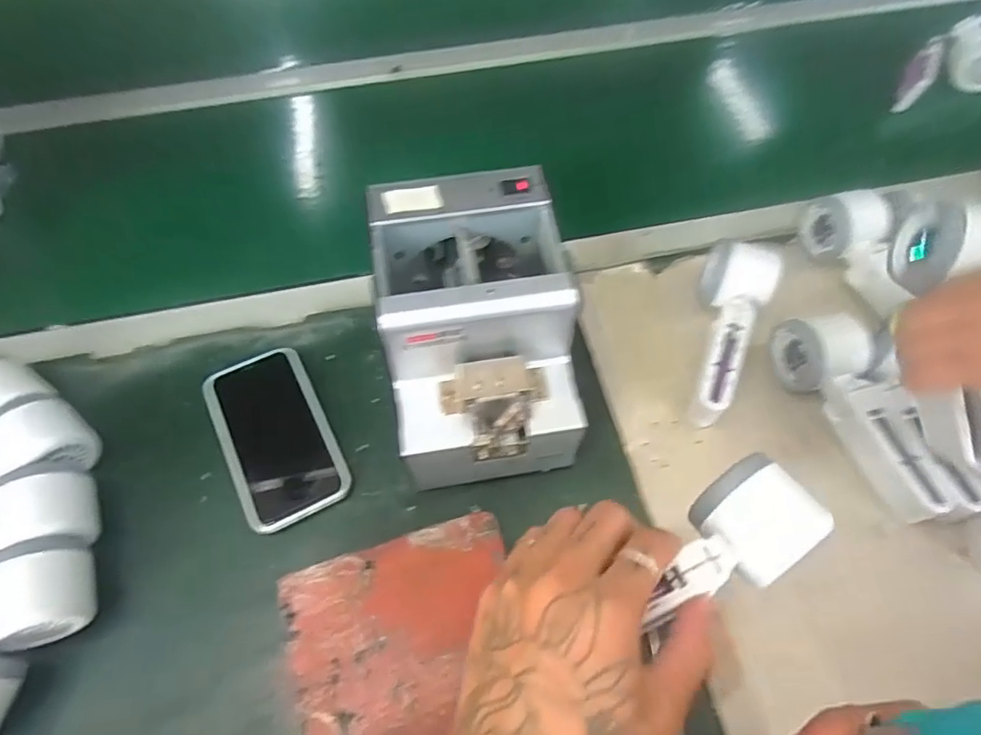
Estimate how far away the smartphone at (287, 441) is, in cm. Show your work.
Opposite edges: (242, 362), (307, 517)
True size across the view ≈ 13.2 cm
Size in the image = √((307 - 242)² + (517 - 362)²) = 168 px
Focal length ≈ 580 px
Distance from the camera = focal length · true size / size in the image = 580 · 13.2 / 168 = 45.6 cm
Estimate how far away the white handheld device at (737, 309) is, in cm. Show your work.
Opposite edges: (765, 245), (694, 425)
True size across the view ≈ 16.0 cm
Size in the image = √((765 - 694)² + (425 - 245)²) = 193 px
Distance from the camera = focal length · true size / size in the image = 580 · 16.0 / 193 = 48.1 cm
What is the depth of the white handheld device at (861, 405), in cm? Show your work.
Opposite edges: (809, 318), (928, 521)
True size across the view ≈ 17.7 cm
Size in the image = √((928 - 809)² + (521 - 318)²) = 235 px
Distance from the camera = focal length · true size / size in the image = 580 · 17.7 / 235 = 43.7 cm
